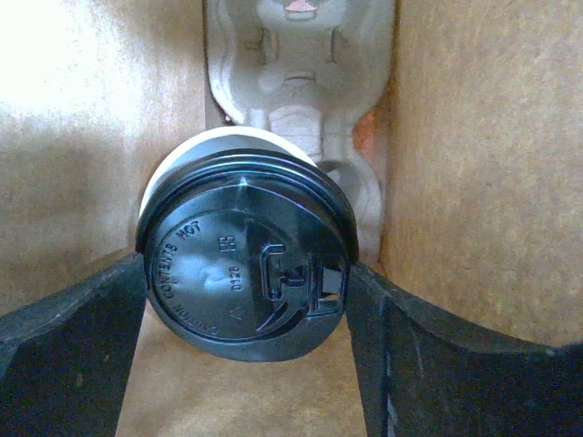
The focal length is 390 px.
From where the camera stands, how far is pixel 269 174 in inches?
5.26

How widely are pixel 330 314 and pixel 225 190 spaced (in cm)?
5.9

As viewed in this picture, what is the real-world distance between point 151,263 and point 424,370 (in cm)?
10.0

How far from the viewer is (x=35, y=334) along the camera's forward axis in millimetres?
72

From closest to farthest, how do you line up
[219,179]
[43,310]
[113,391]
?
[43,310] → [113,391] → [219,179]

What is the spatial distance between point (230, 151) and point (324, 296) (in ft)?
0.202

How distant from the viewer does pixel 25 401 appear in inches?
2.69

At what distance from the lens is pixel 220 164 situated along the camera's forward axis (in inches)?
5.18

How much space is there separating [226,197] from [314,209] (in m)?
0.030

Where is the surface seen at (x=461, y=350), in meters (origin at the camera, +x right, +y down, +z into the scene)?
(0.026, 0.021, 0.063)

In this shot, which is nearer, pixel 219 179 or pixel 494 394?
pixel 494 394

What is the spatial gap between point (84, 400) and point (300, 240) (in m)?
0.078

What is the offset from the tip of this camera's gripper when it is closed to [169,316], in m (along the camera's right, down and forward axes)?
(-0.029, 0.021, 0.000)

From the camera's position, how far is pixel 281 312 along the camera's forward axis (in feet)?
0.479

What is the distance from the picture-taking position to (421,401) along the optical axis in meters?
0.077

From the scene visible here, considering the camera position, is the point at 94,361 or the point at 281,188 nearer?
the point at 94,361

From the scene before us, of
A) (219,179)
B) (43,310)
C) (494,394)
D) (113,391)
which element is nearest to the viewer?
(494,394)

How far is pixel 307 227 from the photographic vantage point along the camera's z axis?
0.133 meters

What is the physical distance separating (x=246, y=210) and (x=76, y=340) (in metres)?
0.064

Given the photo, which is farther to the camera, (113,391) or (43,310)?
(113,391)

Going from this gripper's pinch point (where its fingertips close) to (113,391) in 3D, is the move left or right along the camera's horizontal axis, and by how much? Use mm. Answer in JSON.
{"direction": "left", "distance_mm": 34}

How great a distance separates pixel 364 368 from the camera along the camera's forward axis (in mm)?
118

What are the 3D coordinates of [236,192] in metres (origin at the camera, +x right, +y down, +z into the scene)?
(-0.019, -0.009, 0.129)

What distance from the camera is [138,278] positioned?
0.432 ft

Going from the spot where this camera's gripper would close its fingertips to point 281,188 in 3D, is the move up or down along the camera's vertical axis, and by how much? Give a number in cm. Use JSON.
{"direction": "up", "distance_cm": 2.7}

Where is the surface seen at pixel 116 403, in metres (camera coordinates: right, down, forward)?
(-0.052, 0.055, 0.112)

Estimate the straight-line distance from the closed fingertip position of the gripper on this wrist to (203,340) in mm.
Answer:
36
